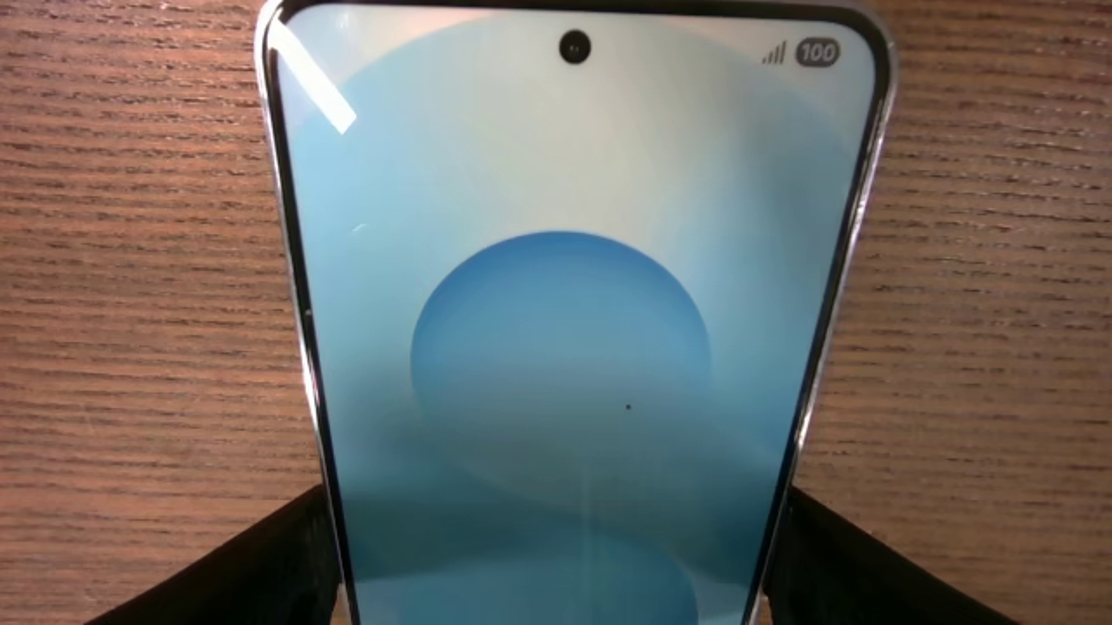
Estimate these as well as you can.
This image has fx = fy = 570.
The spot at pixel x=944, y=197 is 0.000 m above the table.
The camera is 0.080 m above the table.
